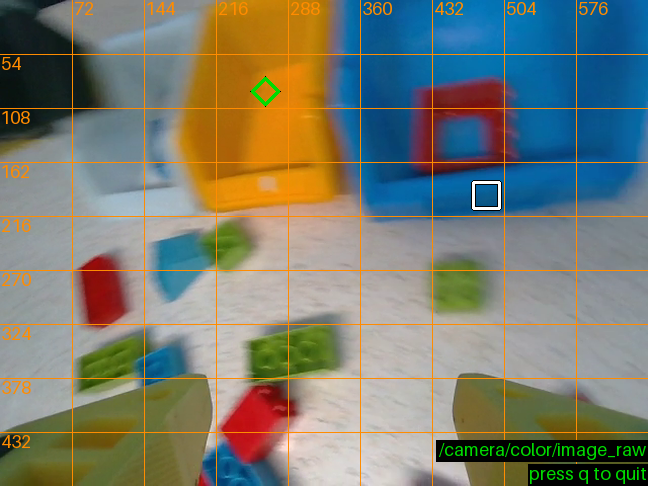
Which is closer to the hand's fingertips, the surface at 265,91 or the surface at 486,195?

the surface at 486,195

